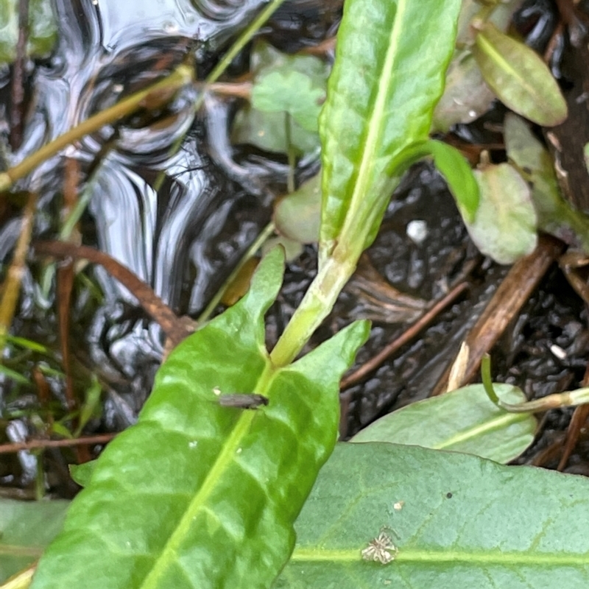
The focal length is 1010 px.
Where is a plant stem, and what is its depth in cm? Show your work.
Location: (314, 305)
Edges: (276, 365), (348, 252)
Size in pixels = sqrt((348 - 276)^2 + (365 - 252)^2) = 134 px
Physical size ≈ 1.3 cm
Depth = focal length * physical size / size in pixels = 1010 * 1.3 / 134 = 9.8 cm
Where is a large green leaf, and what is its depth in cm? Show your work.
Location: (459, 423)
Edges: (353, 438), (537, 423)
Size in pixels = sqrt((537 - 353)^2 + (438 - 423)^2) = 185 px
Physical size ≈ 2.2 cm
Depth = focal length * physical size / size in pixels = 1010 * 2.2 / 185 = 12.0 cm
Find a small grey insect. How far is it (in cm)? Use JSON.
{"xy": [243, 400], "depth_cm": 8.8}
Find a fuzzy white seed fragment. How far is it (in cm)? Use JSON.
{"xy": [380, 549], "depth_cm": 10.2}
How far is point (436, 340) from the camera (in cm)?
13.8
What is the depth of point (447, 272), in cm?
13.8
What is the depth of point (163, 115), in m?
0.140
